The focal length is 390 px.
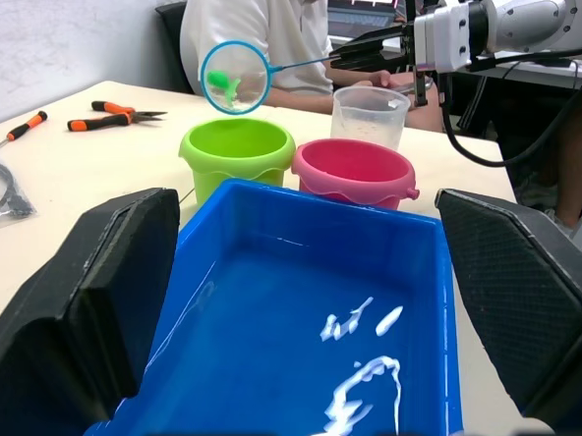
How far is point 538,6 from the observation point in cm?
32.2

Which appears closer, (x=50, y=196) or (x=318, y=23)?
(x=50, y=196)

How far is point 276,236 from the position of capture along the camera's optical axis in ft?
1.16

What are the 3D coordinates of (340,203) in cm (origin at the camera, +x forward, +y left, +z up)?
(32.3, -4.1, 1.2)

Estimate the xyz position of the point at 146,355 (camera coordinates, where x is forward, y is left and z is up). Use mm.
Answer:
(73, 28, -27)

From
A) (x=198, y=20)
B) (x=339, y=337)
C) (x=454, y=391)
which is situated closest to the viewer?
(x=454, y=391)

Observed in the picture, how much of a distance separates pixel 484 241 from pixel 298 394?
0.679 ft

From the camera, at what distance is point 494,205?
7.7cm

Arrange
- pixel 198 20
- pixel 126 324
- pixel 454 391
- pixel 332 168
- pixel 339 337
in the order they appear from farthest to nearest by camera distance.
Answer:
1. pixel 198 20
2. pixel 332 168
3. pixel 339 337
4. pixel 454 391
5. pixel 126 324

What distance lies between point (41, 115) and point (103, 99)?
122mm

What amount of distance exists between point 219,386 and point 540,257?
22.9 centimetres

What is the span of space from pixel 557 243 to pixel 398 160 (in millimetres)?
319

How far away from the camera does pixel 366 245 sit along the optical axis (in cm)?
33.0

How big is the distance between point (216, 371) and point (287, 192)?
0.503 feet

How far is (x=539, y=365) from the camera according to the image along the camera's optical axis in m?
0.07

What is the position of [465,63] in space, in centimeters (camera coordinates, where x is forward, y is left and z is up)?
(35.5, -16.0, 14.3)

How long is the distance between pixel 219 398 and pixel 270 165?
7.94 inches

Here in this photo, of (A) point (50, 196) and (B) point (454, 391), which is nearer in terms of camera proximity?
(B) point (454, 391)

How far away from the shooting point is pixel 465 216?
0.09 metres

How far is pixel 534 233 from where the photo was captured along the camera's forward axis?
68 mm

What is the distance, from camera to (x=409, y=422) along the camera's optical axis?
0.23 metres

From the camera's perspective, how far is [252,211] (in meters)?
0.35

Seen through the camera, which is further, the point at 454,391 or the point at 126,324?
the point at 454,391
